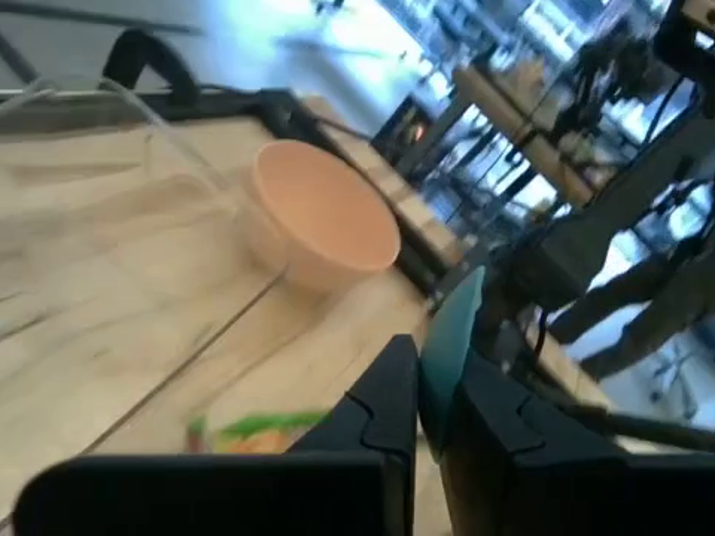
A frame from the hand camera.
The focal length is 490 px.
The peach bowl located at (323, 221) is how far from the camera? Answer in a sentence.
The distance between the lens and the peach bowl located at (323, 221) is 18.9 in.
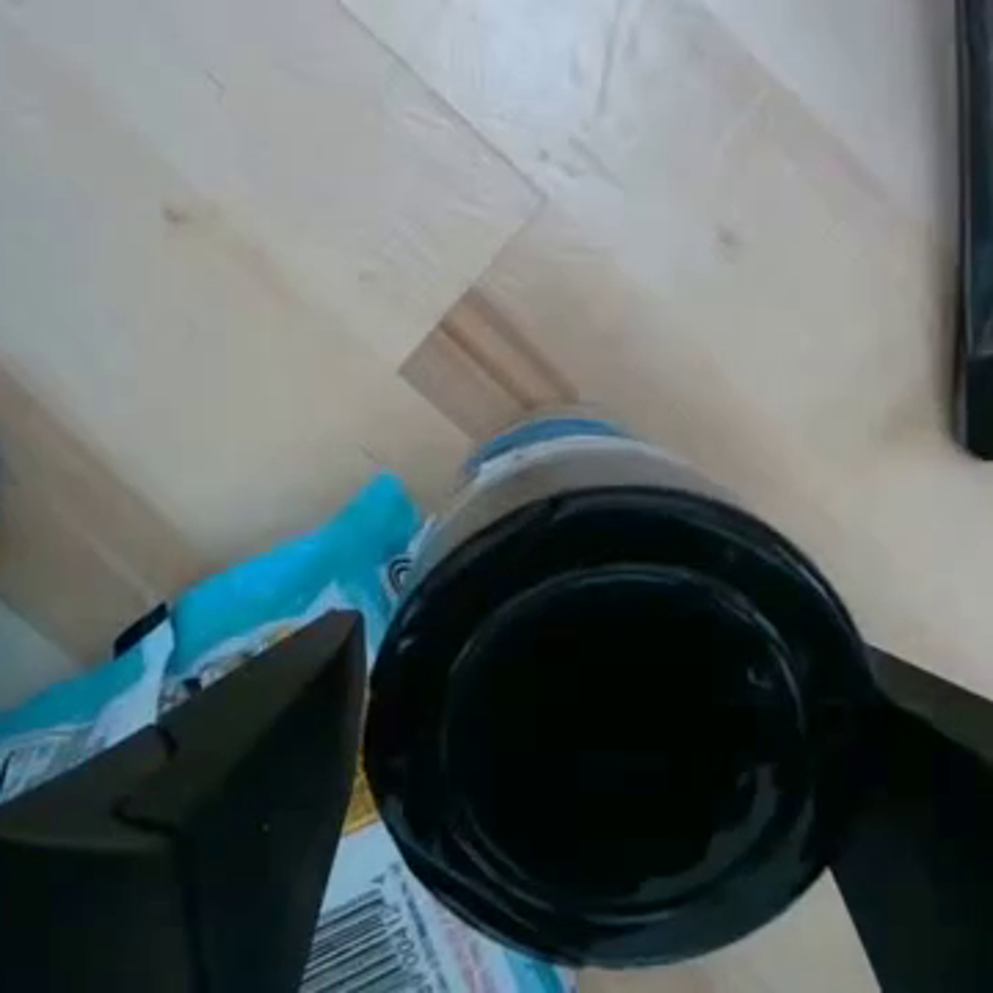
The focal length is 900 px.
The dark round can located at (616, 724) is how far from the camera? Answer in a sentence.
The distance between the lens and the dark round can located at (616, 724) is 3.0 in.
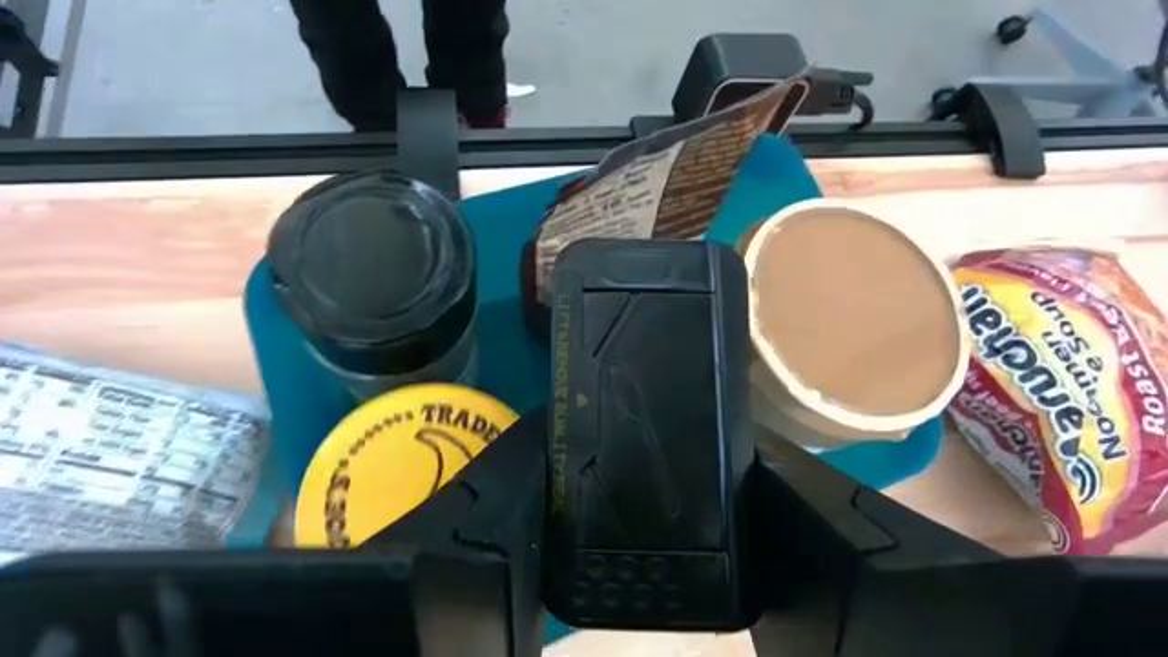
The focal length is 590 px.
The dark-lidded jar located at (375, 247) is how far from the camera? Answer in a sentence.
The distance between the lens and the dark-lidded jar located at (375, 247) is 5.0 in.
